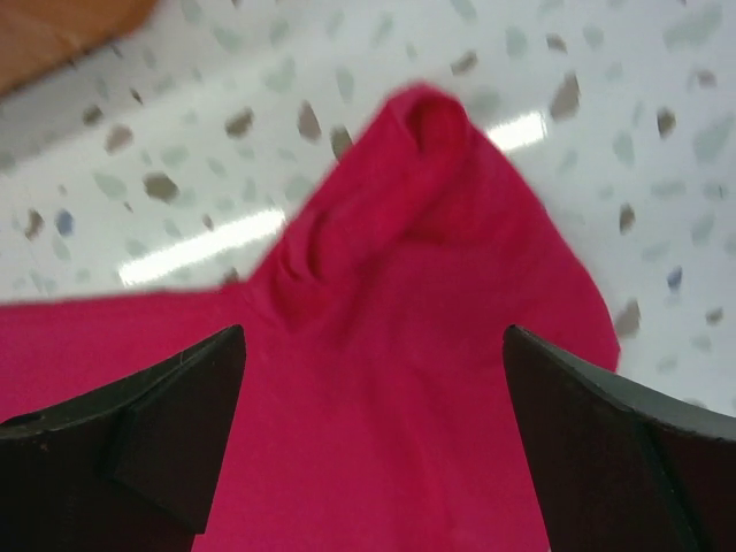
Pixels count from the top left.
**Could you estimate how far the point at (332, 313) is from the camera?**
9.9 inches

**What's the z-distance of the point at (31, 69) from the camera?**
9.5 inches

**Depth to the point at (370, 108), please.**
9.4 inches

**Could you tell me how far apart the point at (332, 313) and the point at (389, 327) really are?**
1.3 inches

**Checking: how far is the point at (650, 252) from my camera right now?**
9.1 inches

